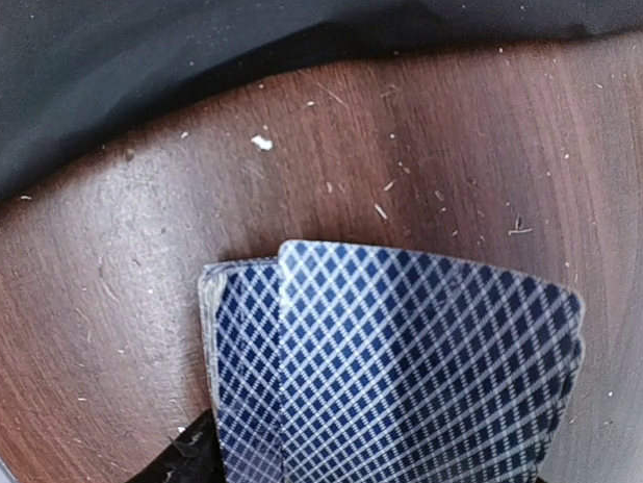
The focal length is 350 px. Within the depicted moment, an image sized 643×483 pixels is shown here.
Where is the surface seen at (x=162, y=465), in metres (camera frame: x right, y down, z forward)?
(-0.035, 0.049, 0.061)

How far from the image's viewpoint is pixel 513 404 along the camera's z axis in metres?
0.05

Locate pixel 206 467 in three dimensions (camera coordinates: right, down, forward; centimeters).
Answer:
(-2.9, 5.7, 7.3)

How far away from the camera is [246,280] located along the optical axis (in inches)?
2.98

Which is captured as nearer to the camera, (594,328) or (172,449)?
(172,449)

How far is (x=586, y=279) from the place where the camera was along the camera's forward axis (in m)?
0.10

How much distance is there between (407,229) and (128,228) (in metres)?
0.07

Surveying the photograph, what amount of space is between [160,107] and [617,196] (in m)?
0.15

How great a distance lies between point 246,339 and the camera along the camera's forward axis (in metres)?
0.07

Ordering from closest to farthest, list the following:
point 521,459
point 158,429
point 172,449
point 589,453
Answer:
point 521,459
point 172,449
point 158,429
point 589,453

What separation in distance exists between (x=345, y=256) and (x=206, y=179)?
0.126 ft

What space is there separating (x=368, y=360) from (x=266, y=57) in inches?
2.66

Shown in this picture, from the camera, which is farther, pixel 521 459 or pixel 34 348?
pixel 34 348

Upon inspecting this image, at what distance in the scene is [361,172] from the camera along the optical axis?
0.09m

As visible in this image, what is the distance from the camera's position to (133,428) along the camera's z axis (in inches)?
3.59

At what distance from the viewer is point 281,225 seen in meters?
0.09

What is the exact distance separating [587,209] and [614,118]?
38 millimetres

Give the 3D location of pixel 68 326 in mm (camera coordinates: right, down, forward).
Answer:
(-74, 25, 83)

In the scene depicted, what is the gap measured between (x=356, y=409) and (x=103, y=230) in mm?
76

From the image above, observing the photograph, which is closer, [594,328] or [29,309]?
[29,309]

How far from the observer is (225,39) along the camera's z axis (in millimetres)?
63

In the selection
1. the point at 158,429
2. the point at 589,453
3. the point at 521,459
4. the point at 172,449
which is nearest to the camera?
the point at 521,459

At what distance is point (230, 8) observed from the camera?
6.2cm
